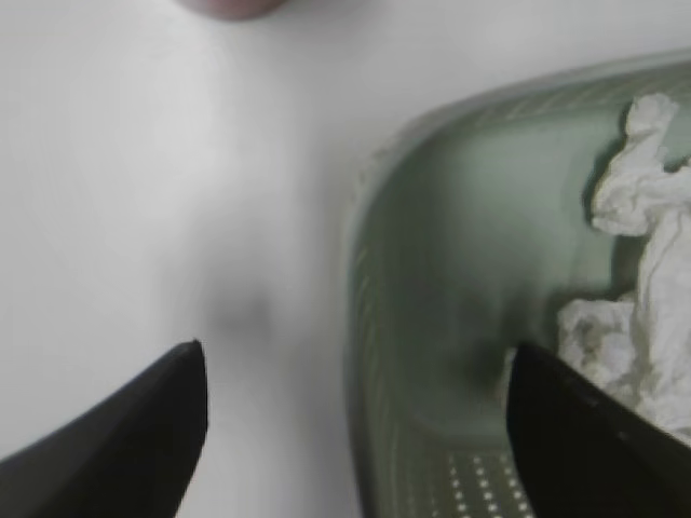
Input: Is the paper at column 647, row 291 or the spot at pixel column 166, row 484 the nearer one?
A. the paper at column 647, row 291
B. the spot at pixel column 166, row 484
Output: B.
